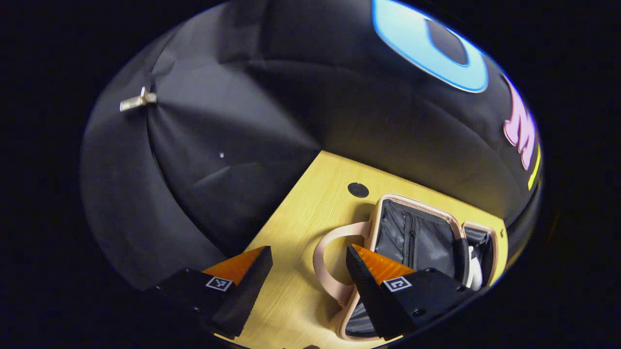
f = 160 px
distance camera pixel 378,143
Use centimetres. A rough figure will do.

roughly 35cm

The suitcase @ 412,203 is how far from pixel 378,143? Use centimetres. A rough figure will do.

roughly 18cm

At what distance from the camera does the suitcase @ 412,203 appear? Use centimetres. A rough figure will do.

roughly 26cm

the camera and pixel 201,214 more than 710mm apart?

nope

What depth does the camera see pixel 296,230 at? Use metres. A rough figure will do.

roughly 0.26m

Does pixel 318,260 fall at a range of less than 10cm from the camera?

nope

